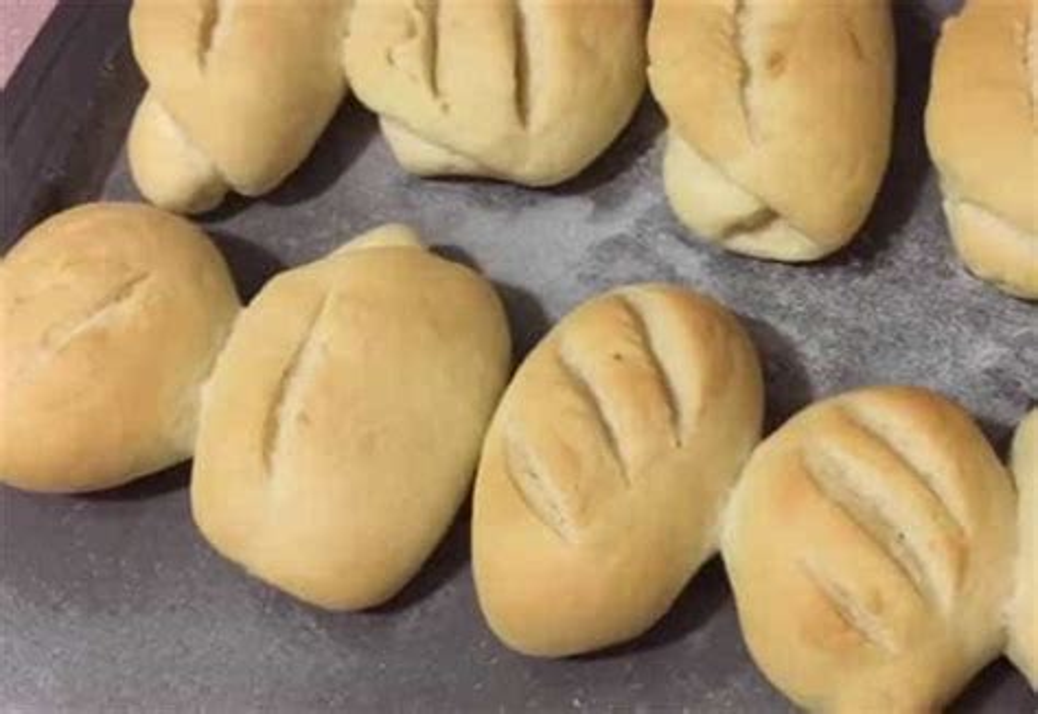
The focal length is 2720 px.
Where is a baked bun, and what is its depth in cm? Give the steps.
Position in the image: (349, 419)
Edge pixels: (270, 581), (428, 252)
Size in the image = sqrt((428 - 270)^2 + (581 - 252)^2) = 365 px
Physical size: about 10.0 cm
Depth = focal length * physical size / size in the image = 2720 * 10.0 / 365 = 74.5 cm
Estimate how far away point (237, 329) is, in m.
0.78
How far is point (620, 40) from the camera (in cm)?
79.7
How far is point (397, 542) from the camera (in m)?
0.74
